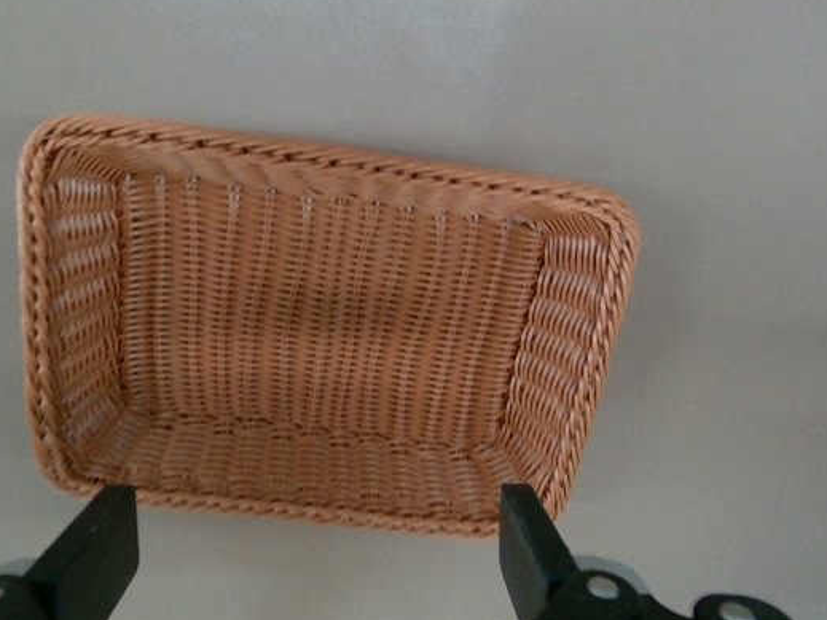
Relative to my gripper, is the brown basket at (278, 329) on the left or the right?
Answer: left
how far do the fingers have to go forward to get to the brown basket
Measure in cm. A rough figure will do. Say it as you would aloud.
Answer: twenty-five centimetres
